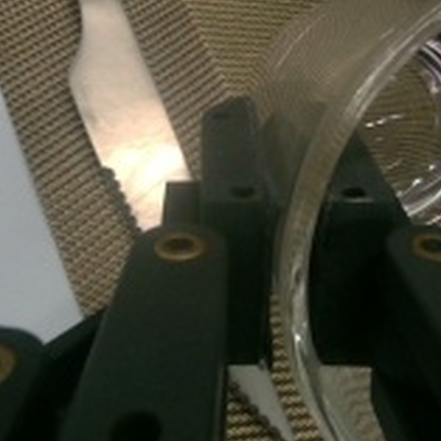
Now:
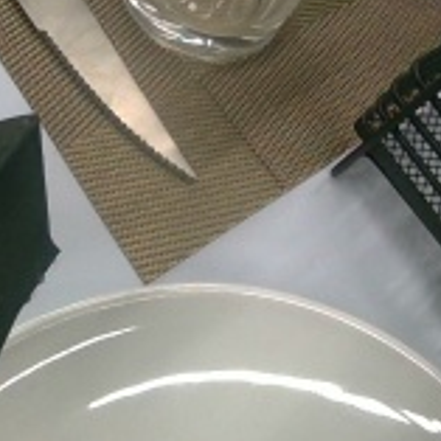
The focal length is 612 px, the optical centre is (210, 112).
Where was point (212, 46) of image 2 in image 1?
hidden
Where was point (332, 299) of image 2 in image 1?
out of view
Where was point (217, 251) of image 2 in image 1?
out of view
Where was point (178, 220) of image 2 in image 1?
out of view
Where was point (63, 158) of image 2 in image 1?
hidden
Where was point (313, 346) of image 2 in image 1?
out of view
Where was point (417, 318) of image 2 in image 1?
out of view
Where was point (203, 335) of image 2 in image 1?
out of view
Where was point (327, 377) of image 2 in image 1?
out of view
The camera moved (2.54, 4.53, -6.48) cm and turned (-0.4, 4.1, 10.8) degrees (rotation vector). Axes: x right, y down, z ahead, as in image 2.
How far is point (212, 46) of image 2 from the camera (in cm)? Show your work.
Match in image 1: hidden, so can't triangulate
Estimated depth ≈ 21.3 cm
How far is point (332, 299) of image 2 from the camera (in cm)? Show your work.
Match in image 1: out of view, so can't triangulate
Estimated depth ≈ 19.2 cm
